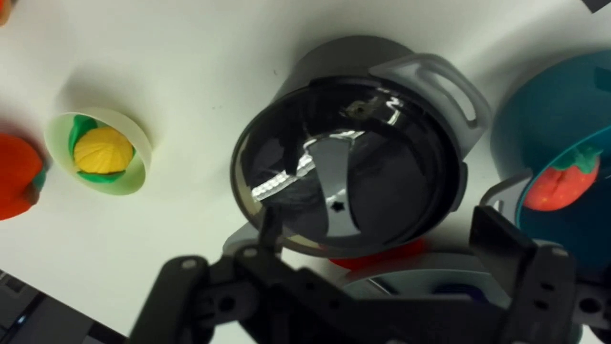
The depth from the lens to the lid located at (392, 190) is 17.7 cm.
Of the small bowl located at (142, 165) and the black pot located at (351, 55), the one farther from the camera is the small bowl.
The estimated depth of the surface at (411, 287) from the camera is 35.2 cm.
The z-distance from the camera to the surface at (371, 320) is 7.7 cm.
